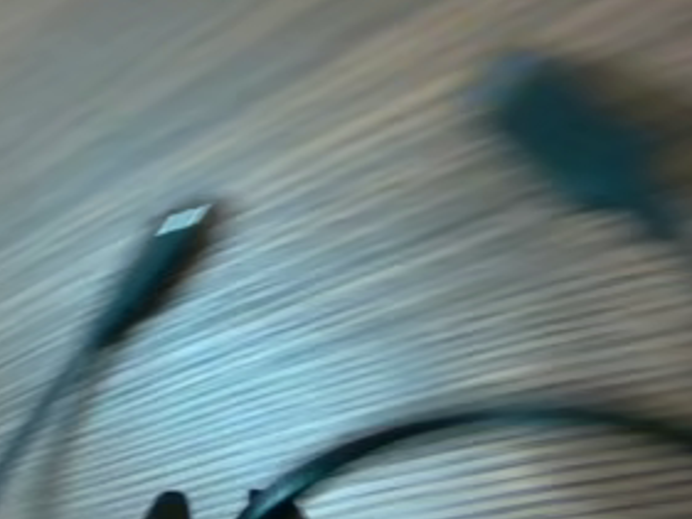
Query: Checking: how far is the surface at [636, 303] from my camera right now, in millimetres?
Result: 129 mm from the camera.
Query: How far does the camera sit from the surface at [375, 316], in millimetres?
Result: Approximately 149 mm.
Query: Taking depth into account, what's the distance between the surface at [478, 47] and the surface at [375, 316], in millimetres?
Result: It comes to 51 mm.
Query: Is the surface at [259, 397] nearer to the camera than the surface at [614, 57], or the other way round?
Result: The surface at [614, 57], by the look of it.
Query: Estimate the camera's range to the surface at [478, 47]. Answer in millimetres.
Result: Looks like 144 mm.
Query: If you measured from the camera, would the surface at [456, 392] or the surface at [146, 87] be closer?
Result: the surface at [456, 392]
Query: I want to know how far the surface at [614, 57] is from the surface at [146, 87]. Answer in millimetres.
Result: 100 mm
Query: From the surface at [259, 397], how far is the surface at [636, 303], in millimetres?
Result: ~71 mm
